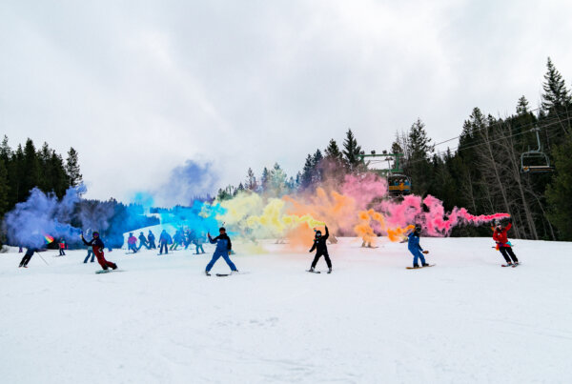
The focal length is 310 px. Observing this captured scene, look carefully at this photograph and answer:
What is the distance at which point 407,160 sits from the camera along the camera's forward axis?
5241cm

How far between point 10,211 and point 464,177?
64.6 m

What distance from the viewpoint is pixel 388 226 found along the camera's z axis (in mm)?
26078

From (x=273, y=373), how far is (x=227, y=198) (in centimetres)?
1958

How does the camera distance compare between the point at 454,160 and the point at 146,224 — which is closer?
the point at 454,160

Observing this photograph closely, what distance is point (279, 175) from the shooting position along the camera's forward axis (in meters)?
70.4

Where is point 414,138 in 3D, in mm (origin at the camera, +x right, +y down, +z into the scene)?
(24238, -10092, 58938)

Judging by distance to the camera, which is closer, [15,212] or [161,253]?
[161,253]

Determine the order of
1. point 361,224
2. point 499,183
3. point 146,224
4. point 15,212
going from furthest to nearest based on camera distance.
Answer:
point 146,224 → point 15,212 → point 499,183 → point 361,224

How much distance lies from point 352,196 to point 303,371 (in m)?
21.6

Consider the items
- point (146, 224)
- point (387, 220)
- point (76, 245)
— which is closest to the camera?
point (387, 220)

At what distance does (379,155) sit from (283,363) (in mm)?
20601

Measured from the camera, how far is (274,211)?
20625 millimetres

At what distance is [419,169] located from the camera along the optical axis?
49.3 m

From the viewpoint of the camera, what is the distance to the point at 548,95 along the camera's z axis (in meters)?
43.0

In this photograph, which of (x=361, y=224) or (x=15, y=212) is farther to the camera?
(x=15, y=212)

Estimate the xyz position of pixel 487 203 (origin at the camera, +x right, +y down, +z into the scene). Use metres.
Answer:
(26.39, 1.50, 40.81)

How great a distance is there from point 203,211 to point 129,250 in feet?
44.5

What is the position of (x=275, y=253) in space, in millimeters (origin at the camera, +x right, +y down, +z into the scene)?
(-629, 3894, 19594)

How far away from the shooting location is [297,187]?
7725 centimetres

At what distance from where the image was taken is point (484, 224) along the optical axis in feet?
126

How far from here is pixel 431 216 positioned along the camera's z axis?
1034 inches

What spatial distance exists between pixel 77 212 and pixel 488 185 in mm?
58980
